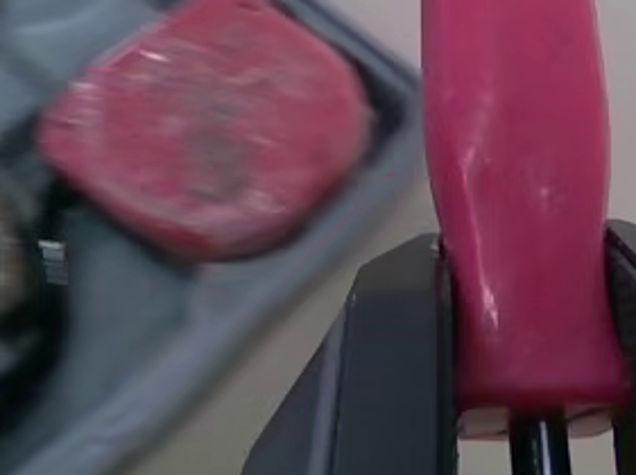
the tape measure located at [202, 121] depth (from camera) (millimeters): 176
pixel [542, 206] depth (from camera) (millimeters): 89
pixel [16, 437] depth (from camera) (millimeters): 156
